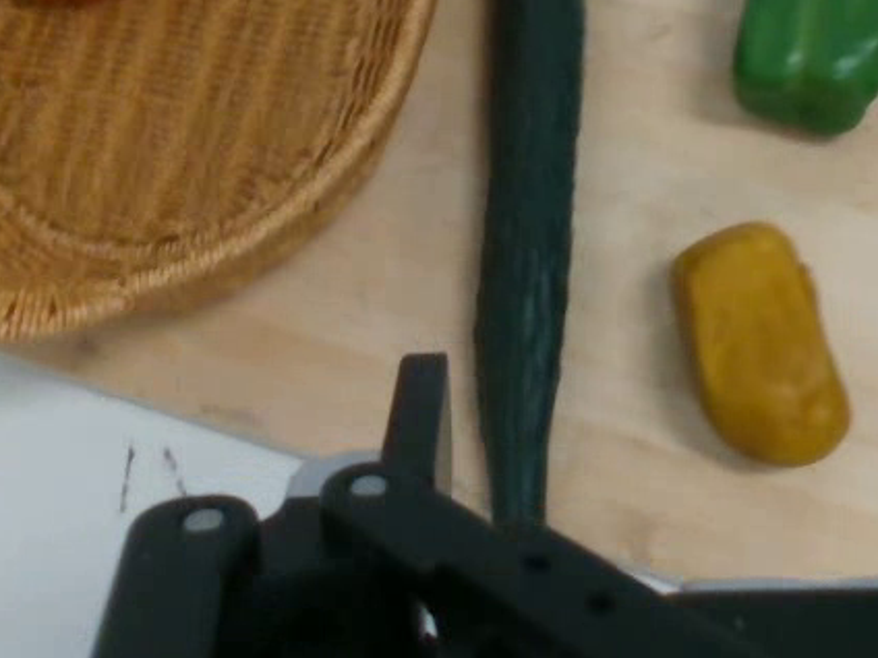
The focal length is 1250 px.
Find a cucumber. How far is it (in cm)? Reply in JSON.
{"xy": [539, 11], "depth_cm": 52.7}
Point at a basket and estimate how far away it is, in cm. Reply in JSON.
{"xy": [110, 156], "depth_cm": 55.1}
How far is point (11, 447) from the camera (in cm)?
52.1
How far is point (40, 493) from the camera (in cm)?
51.4
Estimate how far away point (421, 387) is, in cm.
17.1
